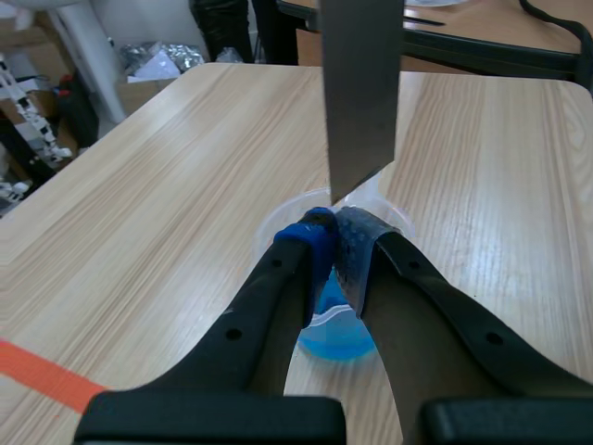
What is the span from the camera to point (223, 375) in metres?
0.06

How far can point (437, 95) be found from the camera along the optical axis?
1.609ft

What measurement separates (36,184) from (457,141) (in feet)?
6.28

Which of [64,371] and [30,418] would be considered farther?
[64,371]

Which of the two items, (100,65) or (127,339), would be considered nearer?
(127,339)

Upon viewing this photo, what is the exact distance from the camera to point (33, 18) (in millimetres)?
1913

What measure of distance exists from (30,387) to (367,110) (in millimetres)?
298

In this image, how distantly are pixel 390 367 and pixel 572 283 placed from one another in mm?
253

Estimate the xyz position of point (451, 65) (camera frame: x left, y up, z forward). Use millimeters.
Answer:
(-257, 277, 612)

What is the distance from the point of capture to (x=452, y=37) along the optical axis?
0.58 metres

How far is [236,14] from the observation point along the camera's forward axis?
6.712 feet

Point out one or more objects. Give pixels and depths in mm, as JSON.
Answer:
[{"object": "cup", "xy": [326, 332], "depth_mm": 213}, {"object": "plate", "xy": [360, 93], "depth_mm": 128}]

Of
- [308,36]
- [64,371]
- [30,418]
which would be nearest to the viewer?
[30,418]

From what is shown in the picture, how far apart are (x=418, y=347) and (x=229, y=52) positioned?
2334 millimetres

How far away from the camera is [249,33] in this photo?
2.17m

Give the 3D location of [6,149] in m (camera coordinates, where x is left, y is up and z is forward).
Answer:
(1.286, 0.347, 1.578)

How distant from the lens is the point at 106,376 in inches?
10.23

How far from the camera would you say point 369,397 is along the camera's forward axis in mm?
232
